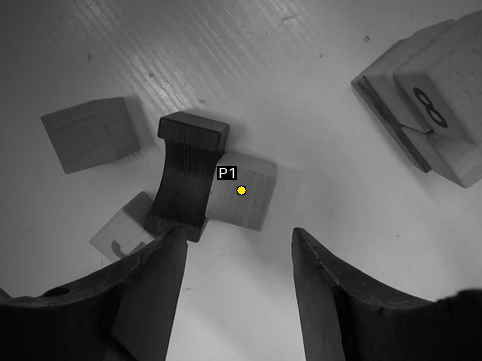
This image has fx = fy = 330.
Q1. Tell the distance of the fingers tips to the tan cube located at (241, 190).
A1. 2.3 centimeters in a straight line.

